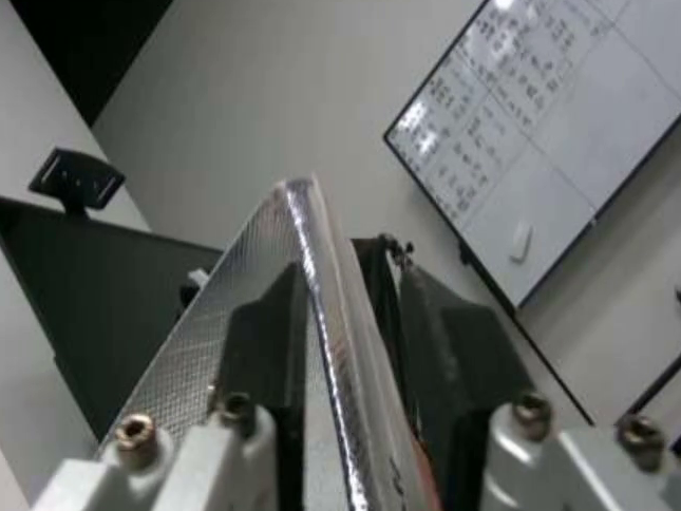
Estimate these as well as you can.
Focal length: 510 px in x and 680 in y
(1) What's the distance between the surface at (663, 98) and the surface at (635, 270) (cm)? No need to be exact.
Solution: I get 63 centimeters.
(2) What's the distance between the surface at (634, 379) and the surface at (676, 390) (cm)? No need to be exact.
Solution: I get 18 centimeters.
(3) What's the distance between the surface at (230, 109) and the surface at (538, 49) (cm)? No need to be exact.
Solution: I get 176 centimeters.
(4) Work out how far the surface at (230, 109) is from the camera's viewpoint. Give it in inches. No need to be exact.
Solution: Approximately 125 inches.
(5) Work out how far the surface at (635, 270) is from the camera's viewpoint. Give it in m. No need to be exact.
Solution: Depth: 2.56 meters.
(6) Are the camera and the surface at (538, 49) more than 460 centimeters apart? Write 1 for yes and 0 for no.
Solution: 0
